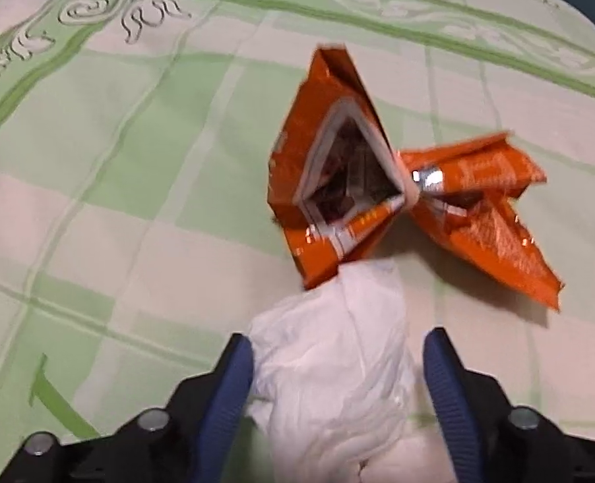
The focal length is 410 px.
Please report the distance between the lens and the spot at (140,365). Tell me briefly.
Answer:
In camera coordinates, the spot at (140,365) has a depth of 5.2 inches.
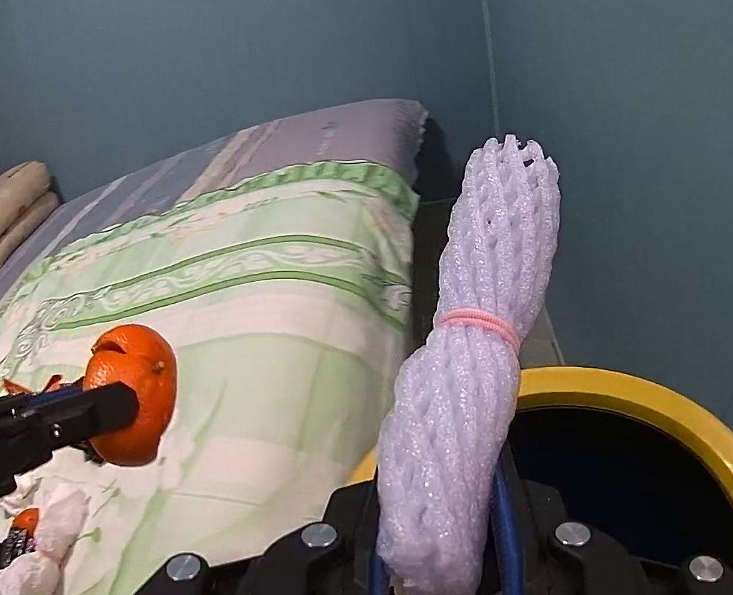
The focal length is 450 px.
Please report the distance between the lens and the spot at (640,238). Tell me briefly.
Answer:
In camera coordinates, the spot at (640,238) has a depth of 19.2 inches.
